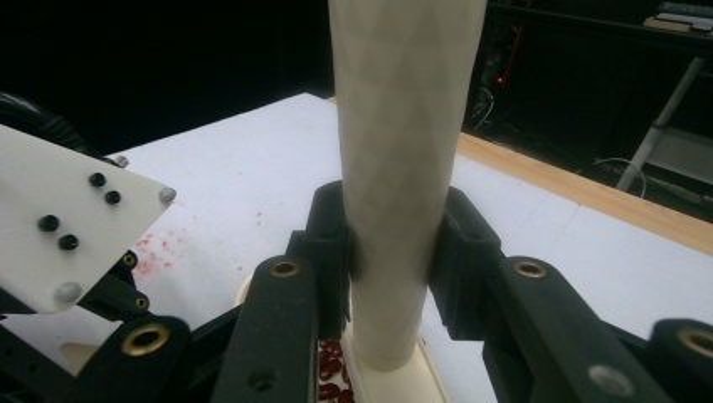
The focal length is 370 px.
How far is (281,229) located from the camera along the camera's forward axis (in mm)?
304

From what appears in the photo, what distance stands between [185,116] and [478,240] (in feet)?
3.94

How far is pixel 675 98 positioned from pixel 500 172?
1.26m

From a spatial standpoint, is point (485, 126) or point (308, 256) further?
point (485, 126)

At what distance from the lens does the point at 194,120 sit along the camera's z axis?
3.742 feet

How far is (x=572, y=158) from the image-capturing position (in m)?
1.63

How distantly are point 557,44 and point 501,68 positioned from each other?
28.1 centimetres

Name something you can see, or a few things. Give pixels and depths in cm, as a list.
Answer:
- handle [397,200]: 7.5 cm

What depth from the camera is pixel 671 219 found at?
14.69 inches

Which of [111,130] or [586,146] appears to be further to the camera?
[586,146]

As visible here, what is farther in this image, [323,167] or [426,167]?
[323,167]

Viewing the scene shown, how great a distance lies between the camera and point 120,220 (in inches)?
4.75

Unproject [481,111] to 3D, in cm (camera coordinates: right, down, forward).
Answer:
(61.8, -44.0, 179.3)

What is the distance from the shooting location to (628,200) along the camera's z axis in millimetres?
397

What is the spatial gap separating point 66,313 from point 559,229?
0.38 meters

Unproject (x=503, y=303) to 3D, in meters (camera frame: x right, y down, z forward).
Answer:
(0.027, 0.019, 0.068)

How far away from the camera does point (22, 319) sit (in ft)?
0.73

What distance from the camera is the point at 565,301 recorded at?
0.201 feet
